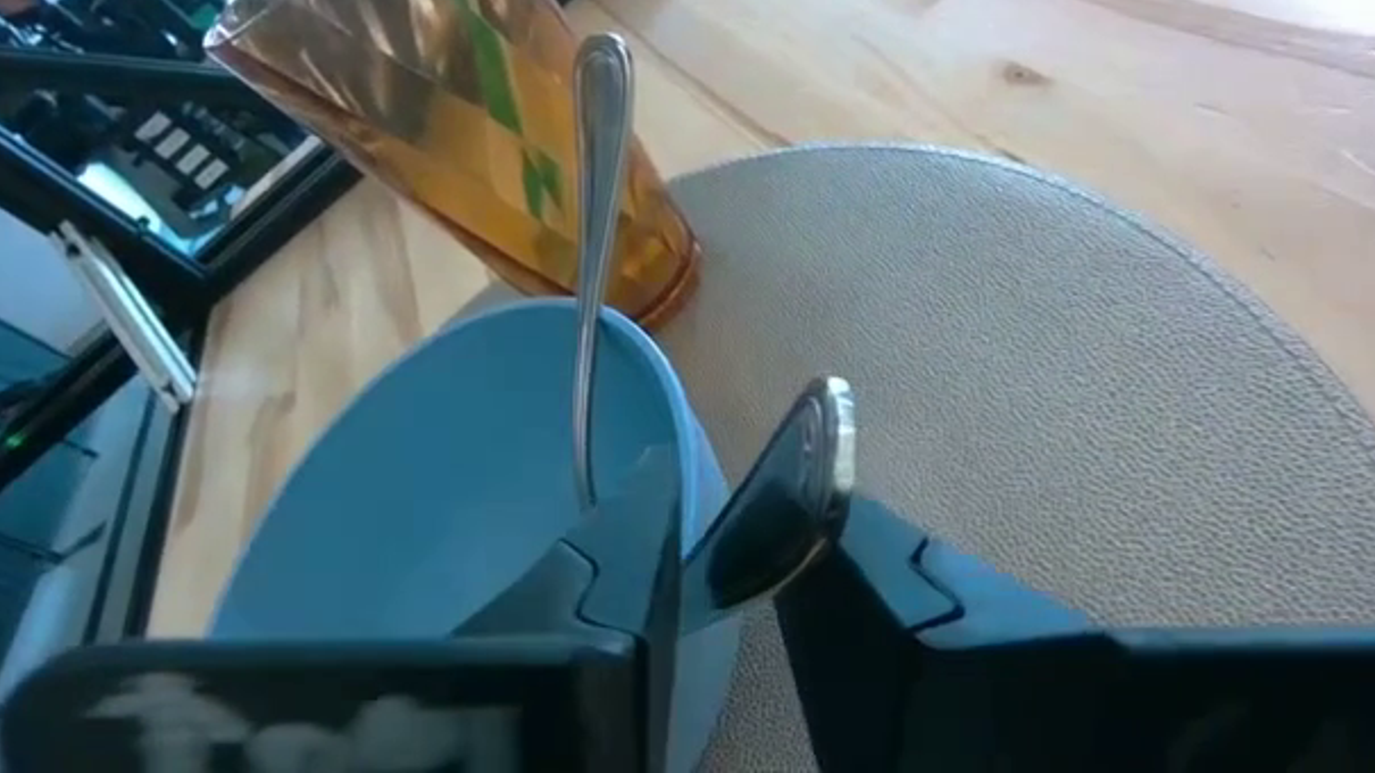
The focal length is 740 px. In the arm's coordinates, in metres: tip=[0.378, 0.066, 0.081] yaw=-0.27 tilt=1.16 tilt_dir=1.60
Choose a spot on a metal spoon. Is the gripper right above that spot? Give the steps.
Metal spoon: at (594, 251)
Going straight down, the gripper lands at: (938, 661)
Offset right in the image ≈ -0.038 m
Offset up in the image ≈ 0.081 m
Image right, in the arm's axes = (cos(yaw), sin(yaw)) = (cos(-0.27), sin(-0.27)) = (0.964, -0.267)
Image up, in the arm's axes = (-sin(yaw), cos(yaw)) = (0.267, 0.964)
Move = offset right × image right + offset up × image up = -0.038 × (0.964, -0.267) + 0.081 × (0.267, 0.964) = (-0.015, 0.088) m
Target = tip + move = (0.378, 0.066) + (-0.015, 0.088) = (0.363, 0.154) m
Distance to move = √((-0.015)² + 0.088²) = 0.089 m
Lined up (within 0.02 m)? 0.089 ≥ 0.02, so no
